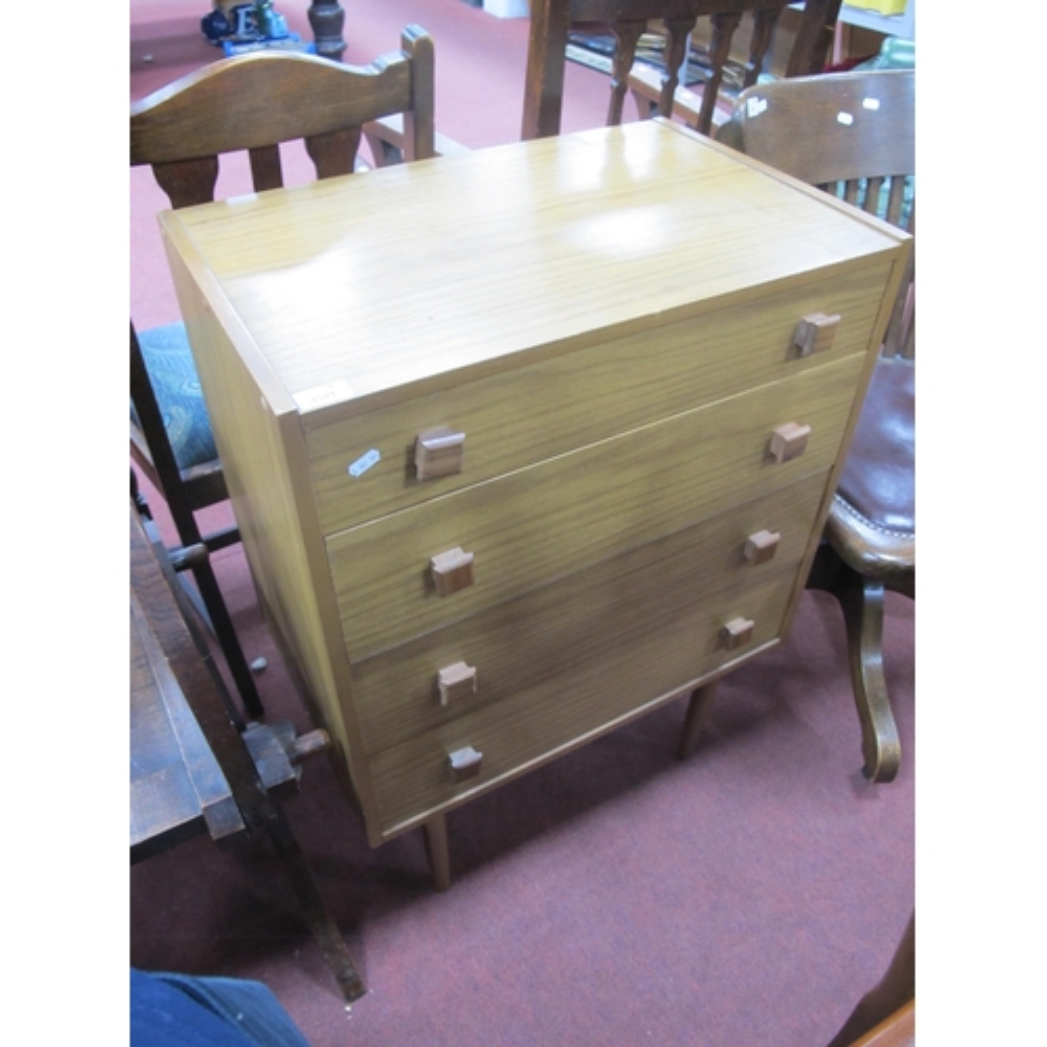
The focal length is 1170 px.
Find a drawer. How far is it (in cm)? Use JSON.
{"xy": [578, 380], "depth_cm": 108.9}
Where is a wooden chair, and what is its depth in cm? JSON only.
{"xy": [880, 455], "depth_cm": 164.6}
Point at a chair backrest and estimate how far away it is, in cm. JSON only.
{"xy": [260, 130], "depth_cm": 137.1}
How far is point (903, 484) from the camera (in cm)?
160.0
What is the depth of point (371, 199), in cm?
123.5
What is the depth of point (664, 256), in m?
1.15
